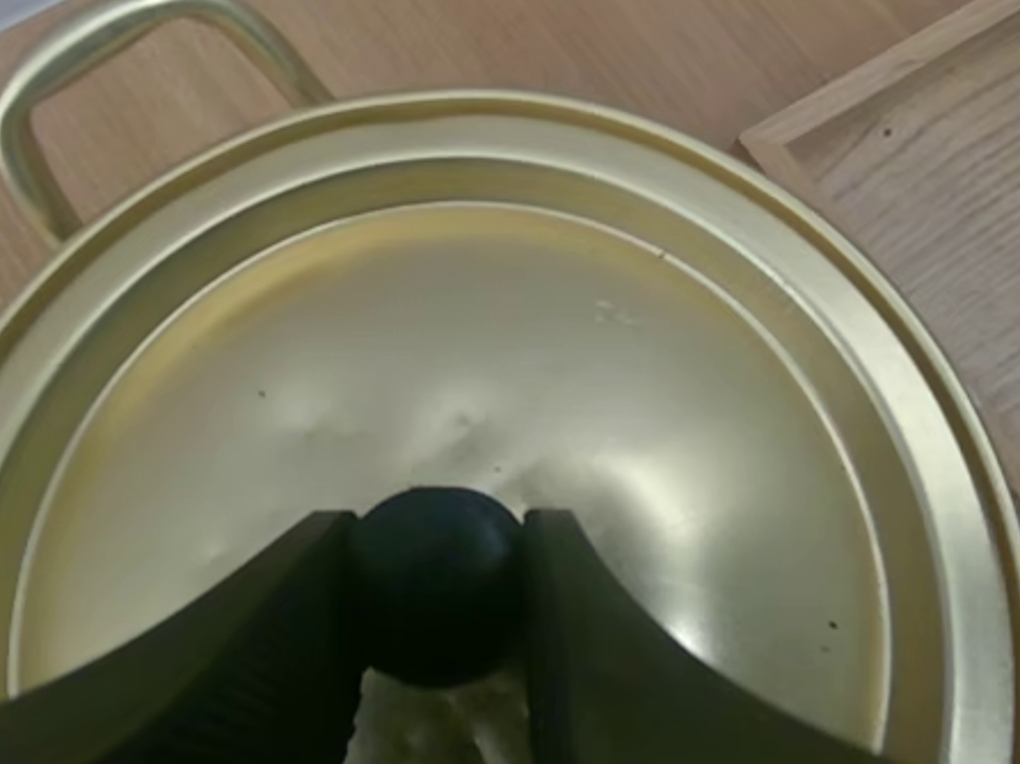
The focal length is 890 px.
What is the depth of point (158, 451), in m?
0.143
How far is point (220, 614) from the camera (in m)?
0.089
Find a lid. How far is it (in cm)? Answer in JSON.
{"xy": [659, 399], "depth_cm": 14.3}
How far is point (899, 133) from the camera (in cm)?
22.7
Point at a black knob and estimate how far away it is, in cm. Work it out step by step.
Pixel: (435, 575)
Edges: (434, 488), (434, 685)
Span in pixels = 685 − 488 = 197 px
Physical span ≈ 2.5 cm
Distance from the camera = focal length × physical span ÷ span in pixels = 890 × 2.5 ÷ 197 = 11.3 cm
